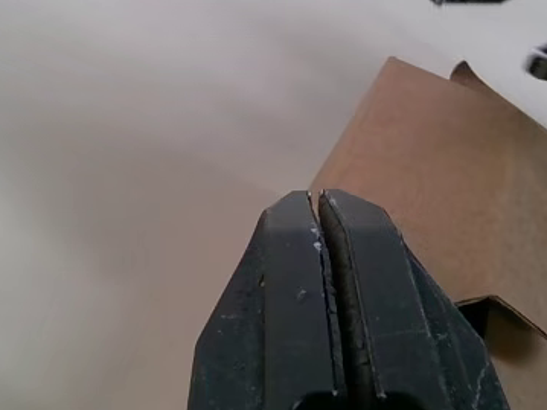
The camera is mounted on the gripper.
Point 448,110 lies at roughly 14 cm from the camera.
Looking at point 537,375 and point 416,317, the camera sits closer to point 416,317.
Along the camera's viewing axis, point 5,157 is 16 cm out.
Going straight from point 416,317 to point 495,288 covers 4 cm.
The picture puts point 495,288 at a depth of 10 cm.
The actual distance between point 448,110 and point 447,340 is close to 9 cm.
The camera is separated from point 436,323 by 7 cm.
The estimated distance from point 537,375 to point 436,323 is 5 cm.
